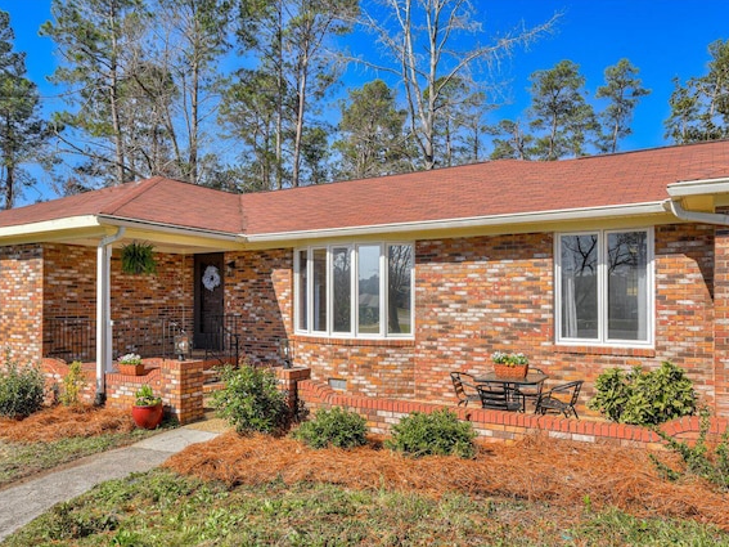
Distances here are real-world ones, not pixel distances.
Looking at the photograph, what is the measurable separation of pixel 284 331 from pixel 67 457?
4.92 metres

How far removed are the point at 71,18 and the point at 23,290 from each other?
676 inches

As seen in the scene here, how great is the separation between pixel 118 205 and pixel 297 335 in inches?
168

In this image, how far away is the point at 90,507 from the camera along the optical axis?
189 inches

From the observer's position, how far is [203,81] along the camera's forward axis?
81.7 feet

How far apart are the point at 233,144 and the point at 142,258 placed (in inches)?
659

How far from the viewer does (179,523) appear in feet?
14.1

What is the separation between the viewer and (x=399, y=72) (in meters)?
23.3

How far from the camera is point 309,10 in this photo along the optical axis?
24.4 meters

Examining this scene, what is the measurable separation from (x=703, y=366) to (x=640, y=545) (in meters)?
4.63

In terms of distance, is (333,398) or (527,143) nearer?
(333,398)

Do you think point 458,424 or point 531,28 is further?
point 531,28

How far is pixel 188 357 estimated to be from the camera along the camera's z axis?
38.0ft

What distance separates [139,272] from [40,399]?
2.91 m

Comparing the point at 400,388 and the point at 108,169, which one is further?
the point at 108,169

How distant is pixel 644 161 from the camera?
959cm

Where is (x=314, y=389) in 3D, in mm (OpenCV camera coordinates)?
(-672, 1558, 6901)

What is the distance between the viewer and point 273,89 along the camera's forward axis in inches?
987

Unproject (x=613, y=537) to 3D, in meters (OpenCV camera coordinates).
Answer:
(1.81, 1.92, 3.66)

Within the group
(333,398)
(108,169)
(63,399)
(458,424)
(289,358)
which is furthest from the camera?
(108,169)

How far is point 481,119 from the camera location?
27.9 meters

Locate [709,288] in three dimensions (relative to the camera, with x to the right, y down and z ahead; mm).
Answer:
(4874, 219, 7087)

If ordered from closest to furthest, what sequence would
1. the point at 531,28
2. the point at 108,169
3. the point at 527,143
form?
1. the point at 531,28
2. the point at 108,169
3. the point at 527,143
